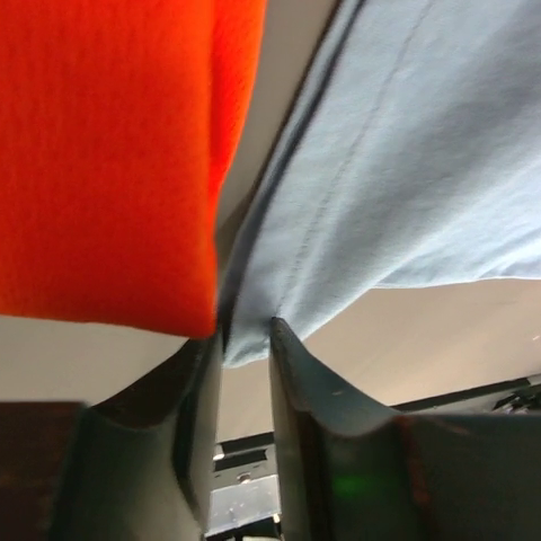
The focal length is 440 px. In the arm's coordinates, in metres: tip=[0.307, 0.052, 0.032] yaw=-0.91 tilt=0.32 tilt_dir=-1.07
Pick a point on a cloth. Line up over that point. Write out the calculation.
Cloth: pixel (434, 158)
Spot straight below the gripper: (237, 310)
Error right in the picture ≈ 0.063 m
Error up in the picture ≈ 0.047 m
Picture right, in the arm's axes = (cos(yaw), sin(yaw)) = (cos(-0.91), sin(-0.91)) = (0.614, -0.790)
Picture up, in the arm's axes = (-sin(yaw), cos(yaw)) = (0.790, 0.614)
Move = error right * picture right + error up * picture up = 0.063 * (0.614, -0.790) + 0.047 * (0.790, 0.614) = (0.076, -0.021) m
New position = tip + move = (0.307, 0.052) + (0.076, -0.021) = (0.383, 0.031) m
Distance to move = sqrt(0.076^2 + (-0.021)^2) = 0.079 m
Lined up to begin with (within 0.02 m)? 0.079 >= 0.02, so no
